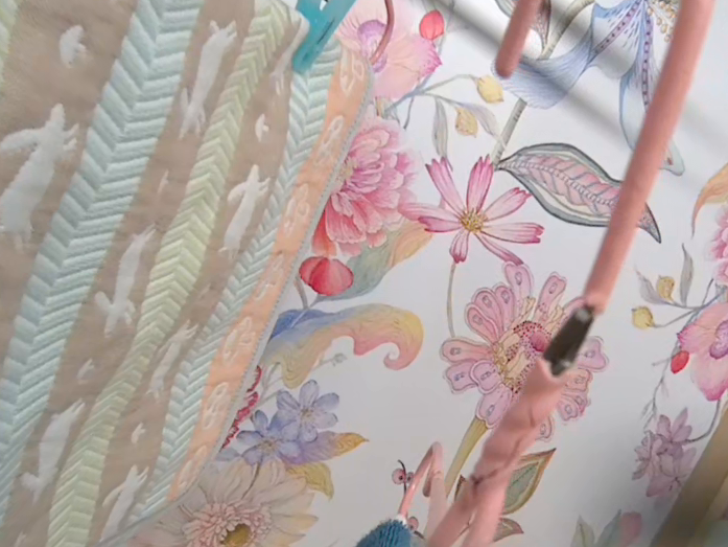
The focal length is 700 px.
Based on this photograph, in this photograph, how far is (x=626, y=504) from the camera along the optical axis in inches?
25.16

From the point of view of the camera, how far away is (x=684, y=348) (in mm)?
614

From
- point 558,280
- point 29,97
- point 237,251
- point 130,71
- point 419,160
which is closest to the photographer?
point 29,97

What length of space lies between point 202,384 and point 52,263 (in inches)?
5.96

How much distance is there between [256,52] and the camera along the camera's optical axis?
311 millimetres

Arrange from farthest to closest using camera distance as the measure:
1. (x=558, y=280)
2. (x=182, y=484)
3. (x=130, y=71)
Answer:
(x=558, y=280)
(x=182, y=484)
(x=130, y=71)

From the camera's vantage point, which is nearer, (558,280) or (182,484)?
(182,484)

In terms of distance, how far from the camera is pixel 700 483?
14.70 inches

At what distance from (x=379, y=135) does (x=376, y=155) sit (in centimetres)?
1.3

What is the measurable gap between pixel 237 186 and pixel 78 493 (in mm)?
150

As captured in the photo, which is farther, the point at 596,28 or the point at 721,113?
the point at 721,113

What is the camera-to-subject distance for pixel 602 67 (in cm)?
54.0

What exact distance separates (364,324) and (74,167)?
319mm

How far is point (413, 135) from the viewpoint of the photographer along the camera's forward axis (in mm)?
520

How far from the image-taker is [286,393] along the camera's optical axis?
540 mm

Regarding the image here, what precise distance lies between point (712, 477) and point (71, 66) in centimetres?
35.4

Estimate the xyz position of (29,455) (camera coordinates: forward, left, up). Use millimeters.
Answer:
(288, 128, -68)

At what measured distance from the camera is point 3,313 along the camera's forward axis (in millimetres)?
246

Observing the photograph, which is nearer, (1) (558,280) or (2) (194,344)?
(2) (194,344)

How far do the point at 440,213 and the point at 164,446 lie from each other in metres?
0.259

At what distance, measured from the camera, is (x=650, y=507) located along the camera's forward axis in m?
0.647

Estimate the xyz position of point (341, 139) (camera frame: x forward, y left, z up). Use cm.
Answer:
(41.2, 1.0, 6.9)

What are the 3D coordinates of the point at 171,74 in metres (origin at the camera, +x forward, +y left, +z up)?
(0.267, 0.065, 0.064)
